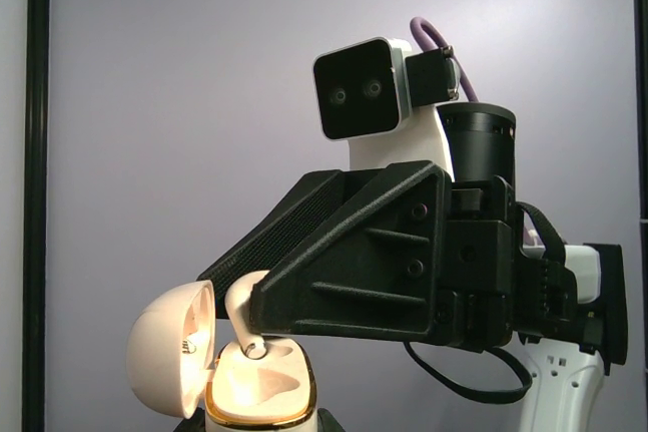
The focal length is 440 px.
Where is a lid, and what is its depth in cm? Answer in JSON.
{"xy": [173, 332], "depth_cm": 10.0}
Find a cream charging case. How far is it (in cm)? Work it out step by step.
Pixel: (255, 392)
Opposite edges: (127, 356), (305, 356)
Size in the image = 305 − 127 = 178 px
Actual size ≈ 4.2 cm
Depth = focal length × actual size ÷ size in the image = 440 × 4.2 ÷ 178 = 10.4 cm
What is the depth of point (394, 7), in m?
0.679
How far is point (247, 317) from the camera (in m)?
0.124
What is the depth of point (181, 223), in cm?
75.5
